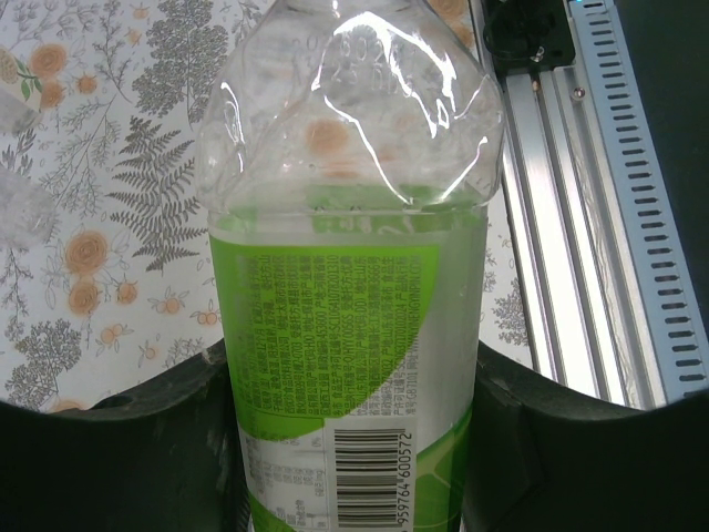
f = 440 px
**Is the spot at pixel (x=247, y=170) at a shallower depth than the spot at pixel (x=514, y=71)?**
Yes.

**depth of the spot at pixel (x=681, y=152)**
Approximately 14.4 inches.

**How far is the spot at pixel (x=565, y=239) away from the spot at pixel (x=247, y=170)?**
Somewhere around 13.6 inches.

**Estimate the distance from the camera to the spot at pixel (x=482, y=311).**
The depth is 13.7 inches.

